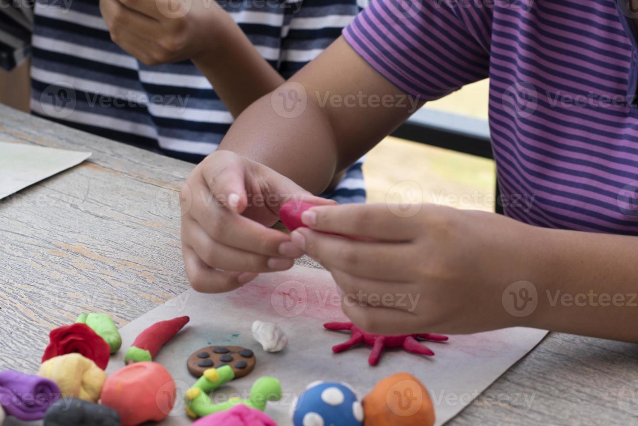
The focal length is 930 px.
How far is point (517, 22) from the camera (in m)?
0.663
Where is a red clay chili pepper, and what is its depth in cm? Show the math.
Location: (154, 340)
Opposite edges: (124, 361), (185, 316)
Apparent size = sqrt((185 - 124)^2 + (361 - 316)^2) = 76 px
Actual size ≈ 4.3 cm
Distance from the camera = focal length * actual size / apparent size = 930 * 4.3 / 76 = 52.6 cm
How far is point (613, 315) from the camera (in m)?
0.541
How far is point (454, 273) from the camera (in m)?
0.502
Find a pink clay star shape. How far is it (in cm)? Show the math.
Location: (382, 340)
Opposite edges: (323, 325), (445, 340)
Apparent size = sqrt((445 - 323)^2 + (340 - 325)^2) = 123 px
Actual size ≈ 7.1 cm
Distance from the camera = focal length * actual size / apparent size = 930 * 7.1 / 123 = 53.7 cm
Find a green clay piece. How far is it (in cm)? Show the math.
Location: (253, 401)
Opposite edges: (187, 407), (280, 390)
Apparent size = sqrt((280 - 187)^2 + (407 - 390)^2) = 95 px
Actual size ≈ 4.9 cm
Distance from the camera = focal length * actual size / apparent size = 930 * 4.9 / 95 = 48.0 cm
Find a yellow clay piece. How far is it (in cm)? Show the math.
Location: (74, 376)
Opposite edges: (42, 363), (101, 387)
Apparent size = sqrt((101 - 42)^2 + (387 - 363)^2) = 64 px
Actual size ≈ 3.3 cm
Distance from the camera = focal length * actual size / apparent size = 930 * 3.3 / 64 = 48.0 cm
